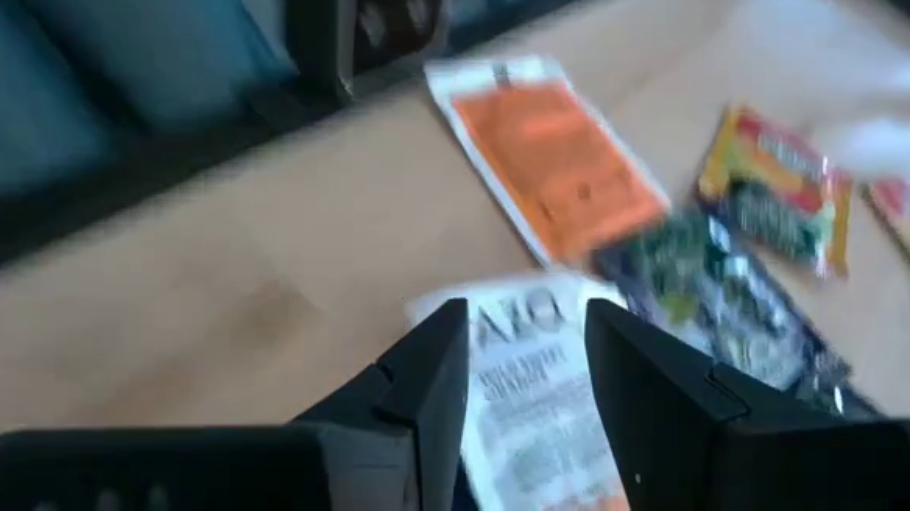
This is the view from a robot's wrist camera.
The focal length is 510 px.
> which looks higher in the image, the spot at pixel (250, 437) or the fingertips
the fingertips
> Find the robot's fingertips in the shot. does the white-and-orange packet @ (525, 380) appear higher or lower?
lower
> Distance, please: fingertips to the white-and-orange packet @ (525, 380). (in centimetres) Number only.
2.6
